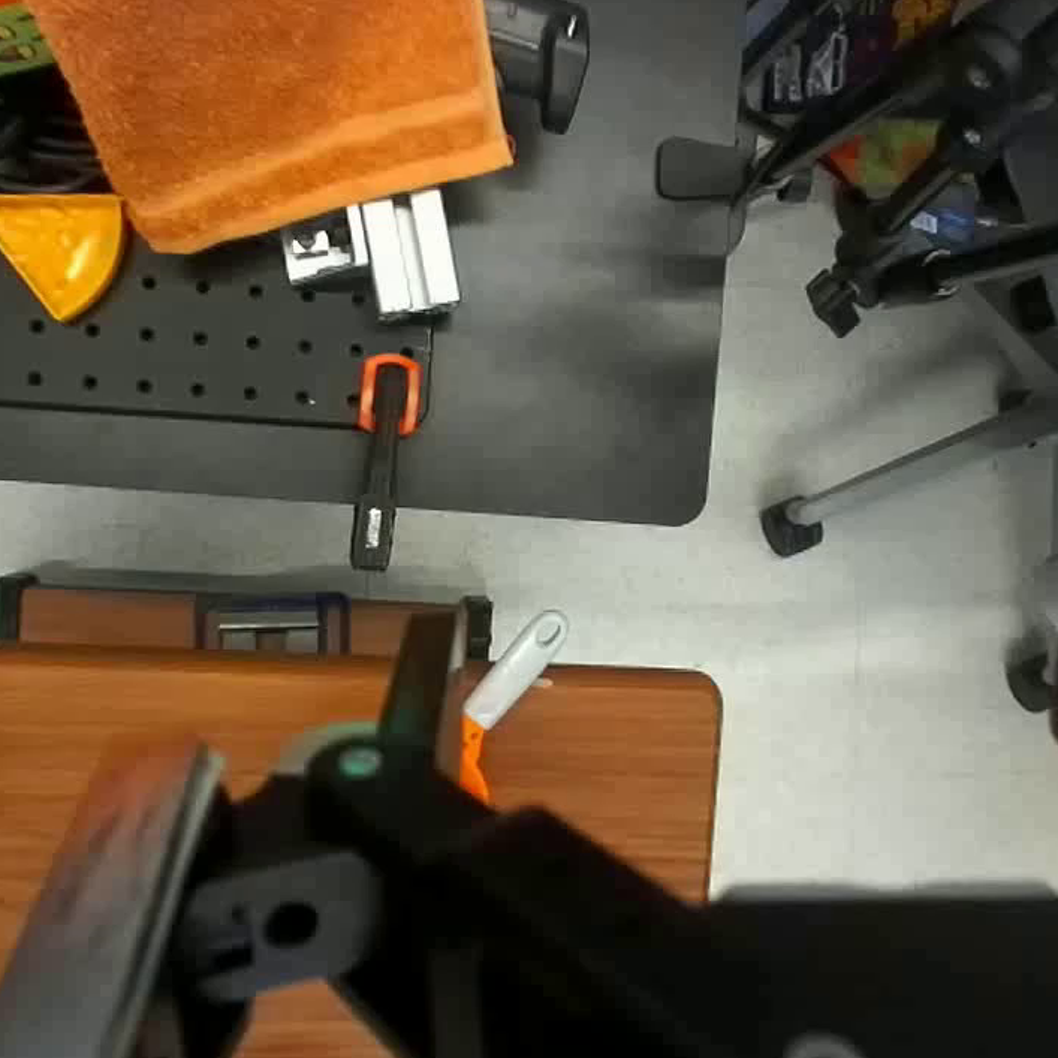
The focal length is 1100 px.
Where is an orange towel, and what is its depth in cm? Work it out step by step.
Pixel: (283, 111)
Edges: (83, 122), (502, 122)
Apparent size = 502 - 83 = 419 px
Actual size: about 17.5 cm
Distance from the camera = focal length * actual size / apparent size = 1100 * 17.5 / 419 = 45.9 cm
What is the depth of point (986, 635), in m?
1.42
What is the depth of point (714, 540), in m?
1.36
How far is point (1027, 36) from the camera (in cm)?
39.0
